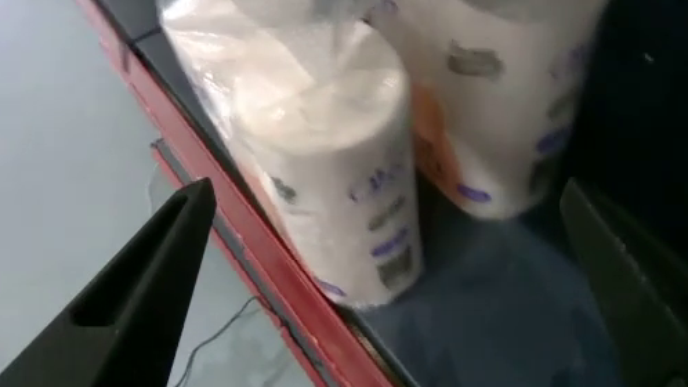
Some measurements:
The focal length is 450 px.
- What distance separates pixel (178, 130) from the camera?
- 44.9 centimeters
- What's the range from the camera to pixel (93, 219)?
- 150.1 centimeters
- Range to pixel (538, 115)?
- 23.4 centimeters
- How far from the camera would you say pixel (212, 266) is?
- 129.6 centimeters
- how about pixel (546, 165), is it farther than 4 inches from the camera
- yes
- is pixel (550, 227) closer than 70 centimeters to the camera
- yes
